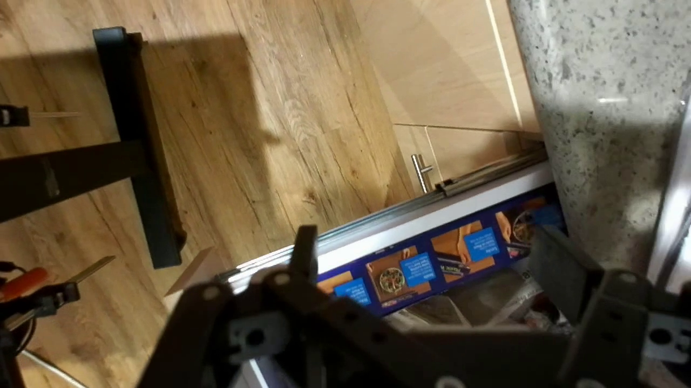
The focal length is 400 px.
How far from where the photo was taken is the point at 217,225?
1.144 m

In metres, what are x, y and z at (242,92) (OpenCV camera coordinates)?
(-0.293, -0.282, 1.091)

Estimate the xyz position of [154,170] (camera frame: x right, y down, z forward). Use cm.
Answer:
(-50.3, -6.4, 103.0)

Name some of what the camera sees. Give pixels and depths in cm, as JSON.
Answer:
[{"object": "shiny strip", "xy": [672, 205], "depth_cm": 28.6}]

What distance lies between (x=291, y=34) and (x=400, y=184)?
20.51 inches

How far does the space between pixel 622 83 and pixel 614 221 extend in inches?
4.03

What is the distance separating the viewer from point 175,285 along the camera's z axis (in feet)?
1.120

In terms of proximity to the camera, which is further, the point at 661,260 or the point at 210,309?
the point at 661,260

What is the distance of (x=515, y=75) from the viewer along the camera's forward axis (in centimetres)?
37.1

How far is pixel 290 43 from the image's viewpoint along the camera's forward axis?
3.554ft

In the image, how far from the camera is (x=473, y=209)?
1.213 feet

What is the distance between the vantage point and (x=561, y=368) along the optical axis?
74 mm

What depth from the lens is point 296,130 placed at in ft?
3.685

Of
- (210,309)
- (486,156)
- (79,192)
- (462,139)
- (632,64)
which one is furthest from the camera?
(79,192)

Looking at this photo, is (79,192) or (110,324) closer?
(79,192)

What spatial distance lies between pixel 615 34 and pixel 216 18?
1009mm

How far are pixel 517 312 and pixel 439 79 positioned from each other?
13.10 inches

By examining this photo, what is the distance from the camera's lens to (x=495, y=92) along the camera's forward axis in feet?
1.382
